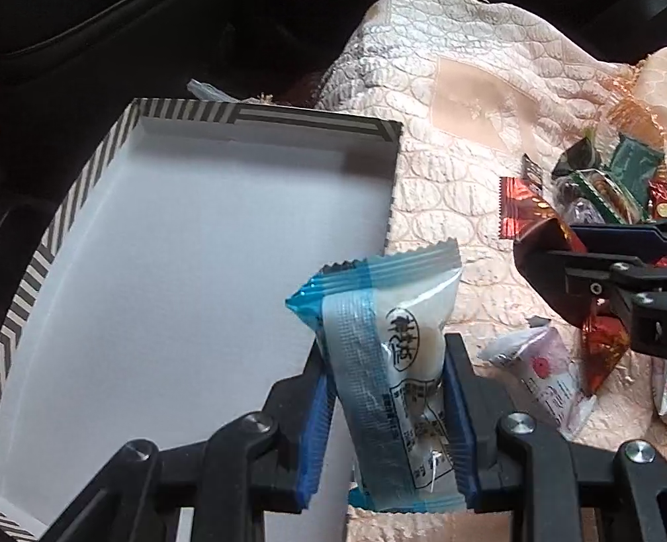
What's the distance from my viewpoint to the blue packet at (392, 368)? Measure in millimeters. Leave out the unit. 98
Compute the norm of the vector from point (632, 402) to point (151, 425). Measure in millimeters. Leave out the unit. 298
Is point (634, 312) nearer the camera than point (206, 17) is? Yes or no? Yes
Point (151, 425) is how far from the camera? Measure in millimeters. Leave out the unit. 201
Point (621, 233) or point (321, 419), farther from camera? point (621, 233)
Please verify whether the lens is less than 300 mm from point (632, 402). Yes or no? Yes
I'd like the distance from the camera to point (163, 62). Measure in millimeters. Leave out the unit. 362
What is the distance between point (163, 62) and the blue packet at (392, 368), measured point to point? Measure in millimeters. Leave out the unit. 407
